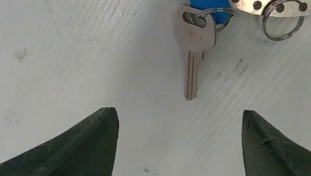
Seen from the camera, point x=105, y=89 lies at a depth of 21.0 centimetres.
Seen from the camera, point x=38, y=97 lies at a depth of 21.7 centimetres.
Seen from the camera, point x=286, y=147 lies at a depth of 9.9 centimetres.
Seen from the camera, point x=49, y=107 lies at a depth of 21.9 centimetres.
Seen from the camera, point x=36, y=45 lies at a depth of 20.5 centimetres.
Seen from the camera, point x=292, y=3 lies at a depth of 17.7 centimetres.
